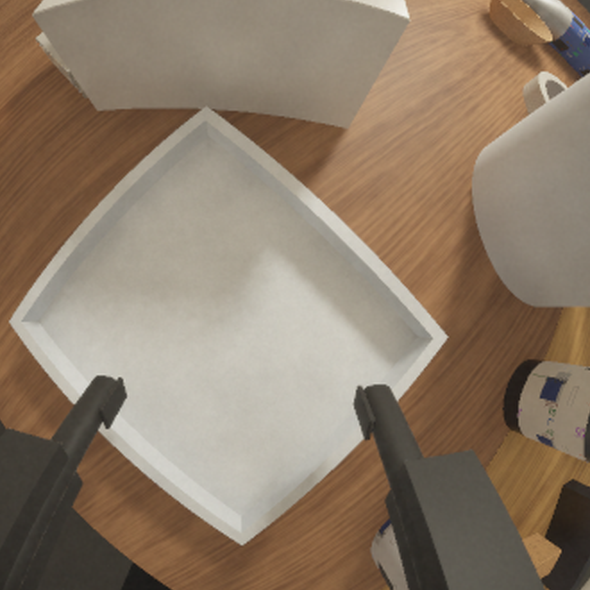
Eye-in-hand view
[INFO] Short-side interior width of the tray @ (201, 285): 13 cm
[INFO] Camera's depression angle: 80 deg
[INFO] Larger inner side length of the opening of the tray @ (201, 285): 15 cm
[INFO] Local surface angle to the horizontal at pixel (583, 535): 90 deg
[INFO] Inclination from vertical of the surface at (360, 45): 0 deg
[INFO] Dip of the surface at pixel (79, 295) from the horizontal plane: 0 deg
